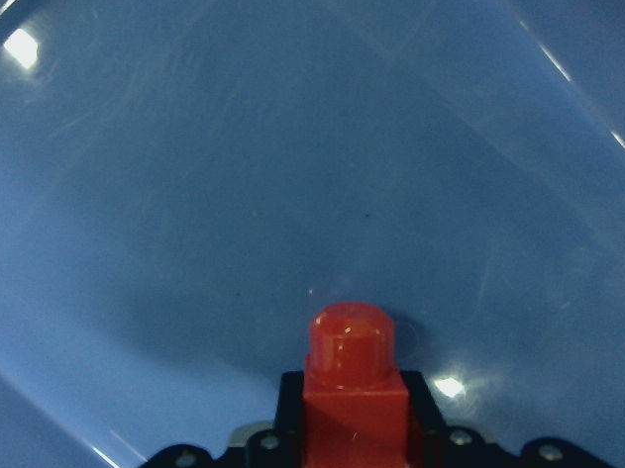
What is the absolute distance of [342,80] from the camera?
0.154 meters

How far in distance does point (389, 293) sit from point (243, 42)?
3.92 inches

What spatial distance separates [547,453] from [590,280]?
0.280 feet

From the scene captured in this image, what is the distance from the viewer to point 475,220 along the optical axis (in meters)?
0.162

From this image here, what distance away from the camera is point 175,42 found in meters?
0.151

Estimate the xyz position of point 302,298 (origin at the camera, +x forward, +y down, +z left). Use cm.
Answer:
(16.4, 2.3, 0.4)

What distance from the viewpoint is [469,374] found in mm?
169

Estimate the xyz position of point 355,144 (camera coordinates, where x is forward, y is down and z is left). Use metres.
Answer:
(0.157, -0.031, -0.015)

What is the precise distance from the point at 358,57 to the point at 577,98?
7.7 cm

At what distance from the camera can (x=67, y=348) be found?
16.4 cm

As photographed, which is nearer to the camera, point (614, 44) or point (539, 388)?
point (614, 44)

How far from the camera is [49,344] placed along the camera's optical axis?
16.3 centimetres

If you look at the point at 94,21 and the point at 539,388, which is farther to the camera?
the point at 539,388

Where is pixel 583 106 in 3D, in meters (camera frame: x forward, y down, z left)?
(0.157, -0.044, -0.093)

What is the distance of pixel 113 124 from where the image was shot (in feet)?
0.506

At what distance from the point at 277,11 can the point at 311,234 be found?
0.075 metres

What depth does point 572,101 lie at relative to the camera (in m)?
0.157

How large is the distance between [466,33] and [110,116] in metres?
0.122

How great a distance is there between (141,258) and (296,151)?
6.6 cm

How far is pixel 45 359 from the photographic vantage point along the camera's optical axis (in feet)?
0.537
